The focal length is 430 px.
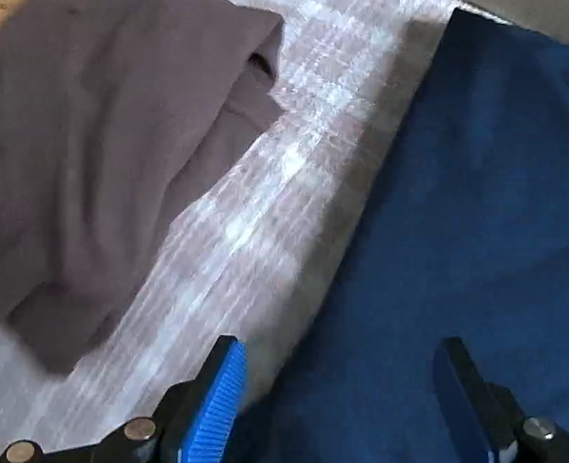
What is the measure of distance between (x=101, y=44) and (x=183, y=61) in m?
0.051

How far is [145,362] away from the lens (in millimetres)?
192

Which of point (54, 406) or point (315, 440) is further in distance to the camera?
point (54, 406)

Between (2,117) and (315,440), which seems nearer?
(315,440)

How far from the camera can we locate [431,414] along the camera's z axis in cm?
14.2

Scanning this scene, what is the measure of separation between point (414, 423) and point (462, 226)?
0.251 ft

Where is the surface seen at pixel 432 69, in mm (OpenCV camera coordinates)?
(62, -71, 169)

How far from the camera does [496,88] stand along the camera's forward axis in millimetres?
156

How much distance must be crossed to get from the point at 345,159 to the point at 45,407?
213 mm

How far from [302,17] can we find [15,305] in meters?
0.207

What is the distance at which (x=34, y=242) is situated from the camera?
0.580 feet

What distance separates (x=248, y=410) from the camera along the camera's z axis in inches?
6.77

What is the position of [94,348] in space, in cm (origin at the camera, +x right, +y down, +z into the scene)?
(-9.8, 5.9, 20.0)

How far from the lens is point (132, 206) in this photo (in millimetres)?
166

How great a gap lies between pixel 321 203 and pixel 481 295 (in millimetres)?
77

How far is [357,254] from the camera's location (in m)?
0.161

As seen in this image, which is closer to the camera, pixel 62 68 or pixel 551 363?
pixel 551 363

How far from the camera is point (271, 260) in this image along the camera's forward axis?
18.5cm

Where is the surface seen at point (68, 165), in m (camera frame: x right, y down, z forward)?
(-0.098, -0.029, 0.175)

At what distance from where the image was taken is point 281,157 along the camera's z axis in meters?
0.194

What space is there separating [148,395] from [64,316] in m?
0.054
